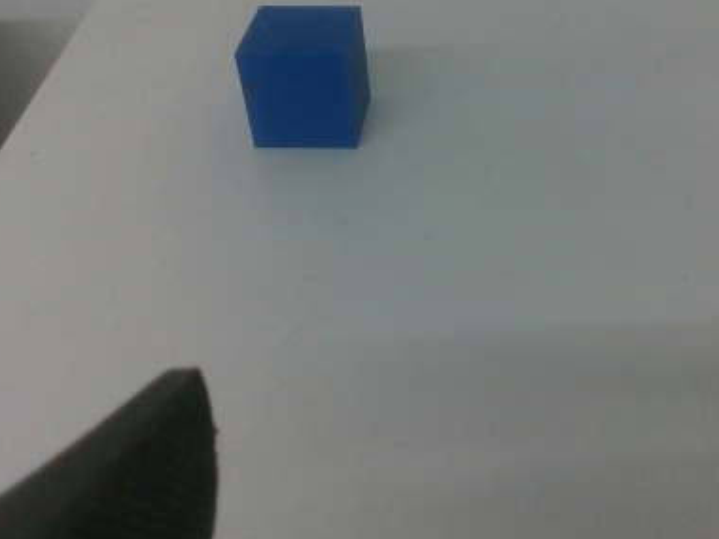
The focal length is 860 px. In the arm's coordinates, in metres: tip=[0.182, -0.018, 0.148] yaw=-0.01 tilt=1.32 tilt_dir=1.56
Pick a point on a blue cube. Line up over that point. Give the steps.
Blue cube: at (299, 53)
Spot straight below the gripper: below the image
Gap right in the image ≈ -0.068 m
Gap up in the image ≈ 0.253 m
Image right, in the arm's axes = (cos(yaw), sin(yaw)) = (cos(-0.01), sin(-0.01)) = (1.000, -0.010)
Image up, in the arm's axes = (-sin(yaw), cos(yaw)) = (0.010, 1.000)
Move = gap right × image right + gap up × image up = -0.068 × (1.000, -0.010) + 0.253 × (0.010, 1.000) = (-0.065, 0.254) m
New position = tip + move = (0.182, -0.018) + (-0.065, 0.254) = (0.117, 0.236) m
Length of the move = √((-0.065)² + 0.254²) = 0.262 m
Lined up before moving (within 0.02 m)? 0.262 ≥ 0.02, so no
